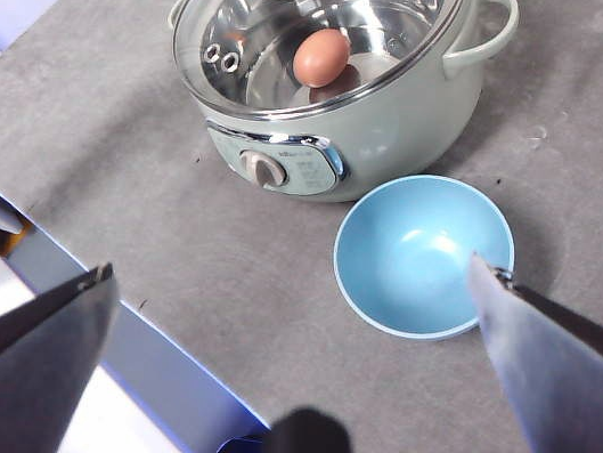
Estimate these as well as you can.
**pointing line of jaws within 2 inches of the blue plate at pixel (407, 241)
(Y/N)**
N

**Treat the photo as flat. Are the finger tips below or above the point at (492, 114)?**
below

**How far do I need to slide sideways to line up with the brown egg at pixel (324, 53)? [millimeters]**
right 23 millimeters

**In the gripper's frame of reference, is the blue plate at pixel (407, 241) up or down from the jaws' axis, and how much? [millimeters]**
down 120 millimeters

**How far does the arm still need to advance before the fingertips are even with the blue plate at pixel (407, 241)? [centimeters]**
24.3 centimeters

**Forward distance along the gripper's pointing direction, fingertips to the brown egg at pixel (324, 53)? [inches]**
13.1 inches

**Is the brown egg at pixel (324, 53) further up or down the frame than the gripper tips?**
up

